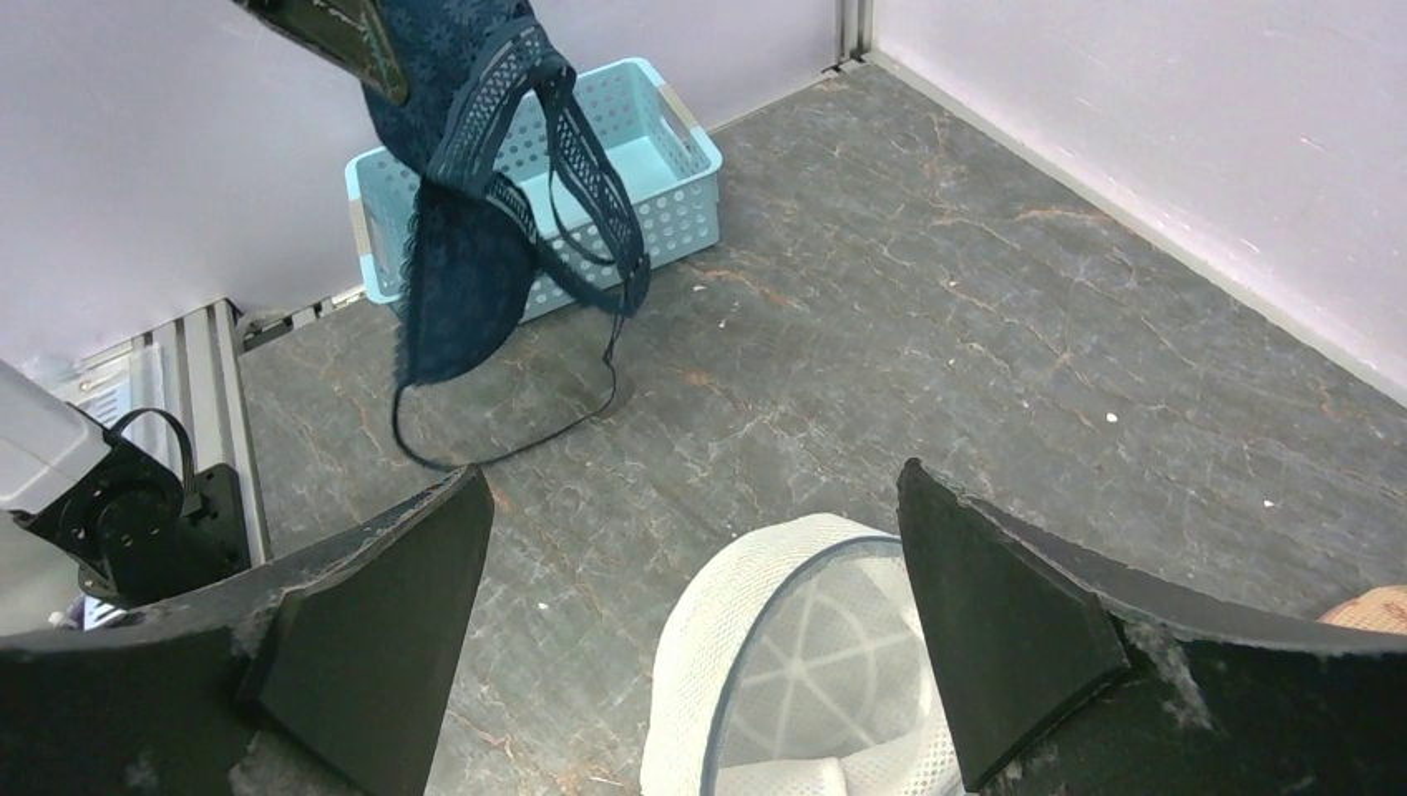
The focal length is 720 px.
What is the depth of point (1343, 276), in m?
0.481
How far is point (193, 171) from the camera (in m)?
0.608
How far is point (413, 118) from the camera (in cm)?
37.5
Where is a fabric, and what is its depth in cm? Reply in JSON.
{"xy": [477, 50], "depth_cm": 34.6}
